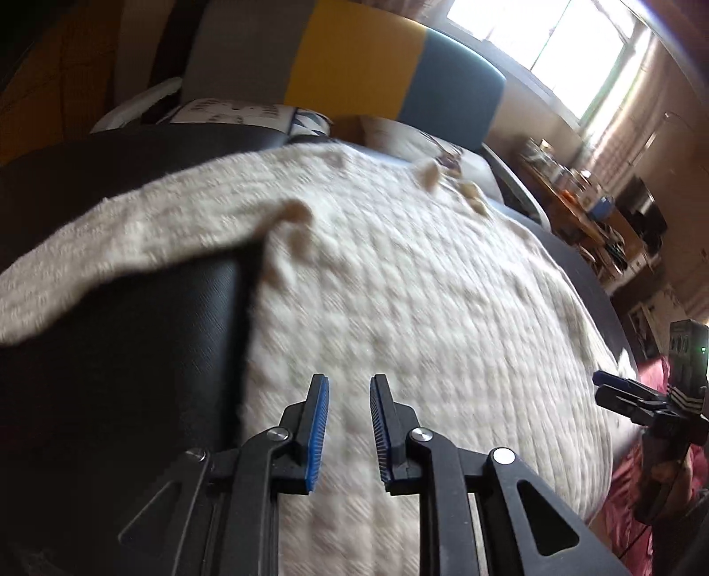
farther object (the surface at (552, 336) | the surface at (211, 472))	the surface at (552, 336)
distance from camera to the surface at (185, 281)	7 inches
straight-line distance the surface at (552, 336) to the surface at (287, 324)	13 inches
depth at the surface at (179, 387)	5 inches
